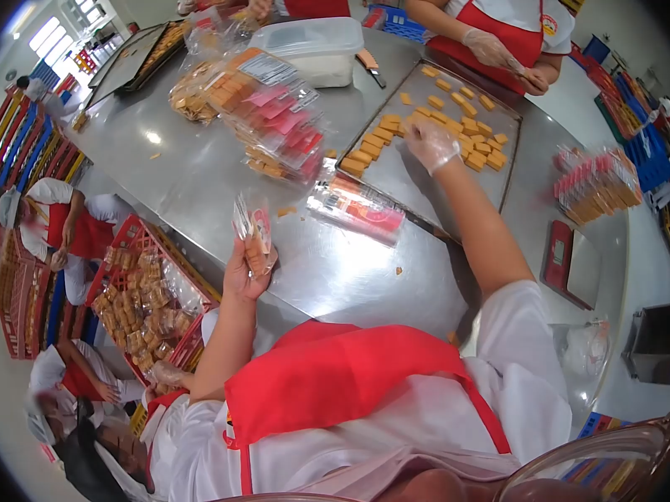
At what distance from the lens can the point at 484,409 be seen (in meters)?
0.160

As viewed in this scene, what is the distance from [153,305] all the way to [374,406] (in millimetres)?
1180

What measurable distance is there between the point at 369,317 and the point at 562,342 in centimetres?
44.2

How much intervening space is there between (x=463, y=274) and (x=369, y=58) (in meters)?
0.549

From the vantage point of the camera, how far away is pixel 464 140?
0.455 meters

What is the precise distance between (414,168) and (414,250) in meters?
0.157

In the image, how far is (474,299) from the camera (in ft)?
1.348

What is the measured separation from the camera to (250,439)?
177 mm

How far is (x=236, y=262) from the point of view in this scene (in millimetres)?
369

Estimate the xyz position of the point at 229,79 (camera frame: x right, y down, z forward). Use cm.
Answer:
(-13.7, -22.2, 25.7)

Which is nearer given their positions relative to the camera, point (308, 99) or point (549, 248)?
point (308, 99)

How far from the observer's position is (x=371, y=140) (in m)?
0.443

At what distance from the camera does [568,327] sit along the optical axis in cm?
35.6

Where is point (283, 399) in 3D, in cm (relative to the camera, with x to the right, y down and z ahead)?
(-5.0, 14.3, 21.4)

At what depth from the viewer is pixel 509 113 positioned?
19.18 inches

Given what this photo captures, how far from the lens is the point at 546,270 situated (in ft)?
1.297

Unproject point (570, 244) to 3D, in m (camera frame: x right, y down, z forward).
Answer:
(0.506, -0.017, 0.377)

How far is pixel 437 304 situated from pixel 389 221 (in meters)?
0.163

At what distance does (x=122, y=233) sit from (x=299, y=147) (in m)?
1.279
